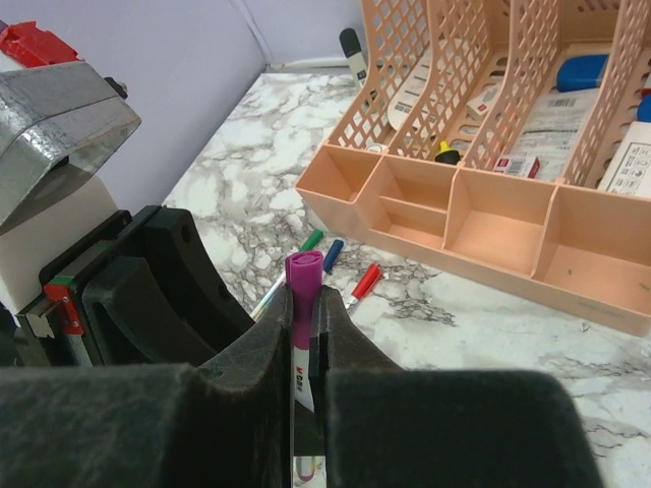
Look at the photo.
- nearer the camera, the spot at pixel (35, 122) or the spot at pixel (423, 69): the spot at pixel (35, 122)
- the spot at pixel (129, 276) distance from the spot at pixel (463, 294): 31.9 cm
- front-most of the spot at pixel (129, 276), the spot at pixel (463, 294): the spot at pixel (129, 276)
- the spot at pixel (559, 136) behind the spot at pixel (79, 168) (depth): 27.8 cm
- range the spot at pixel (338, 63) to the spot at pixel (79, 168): 64.3 cm
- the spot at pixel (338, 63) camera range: 68.7 cm
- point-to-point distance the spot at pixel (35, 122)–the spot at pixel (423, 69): 51.2 cm
